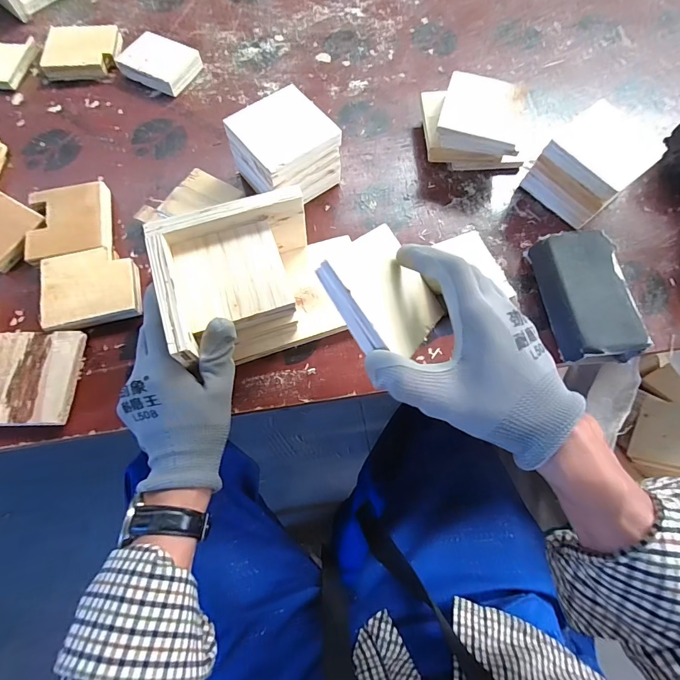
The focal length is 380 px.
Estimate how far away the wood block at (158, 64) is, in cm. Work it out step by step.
Edge pixels: (124, 49), (194, 78)
Actual span ≈ 10.4 cm
Apparent span = √((194 − 124)² + (78 − 49)²) = 76 px
Distance = focal length × actual span ÷ apparent span = 380 × 10.4 ÷ 76 = 52.0 cm
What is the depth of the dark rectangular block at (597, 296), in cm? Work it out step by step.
Edge pixels: (570, 231), (619, 359)
Actual span ≈ 14.6 cm
Apparent span = √((619 − 570)² + (359 − 231)²) = 137 px
Distance = focal length × actual span ÷ apparent span = 380 × 14.6 ÷ 137 = 40.5 cm
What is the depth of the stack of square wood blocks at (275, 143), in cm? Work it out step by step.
Edge pixels: (261, 99), (315, 198)
Actual span ≈ 12.9 cm
Apparent span = √((315 − 261)² + (198 − 99)²) = 113 px
Distance = focal length × actual span ÷ apparent span = 380 × 12.9 ÷ 113 = 43.4 cm
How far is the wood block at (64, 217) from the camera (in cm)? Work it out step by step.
Edge pixels: (25, 235), (112, 235)
Actual span ≈ 9.7 cm
Apparent span = 112 − 25 = 87 px
Distance = focal length × actual span ÷ apparent span = 380 × 9.7 ÷ 87 = 42.4 cm
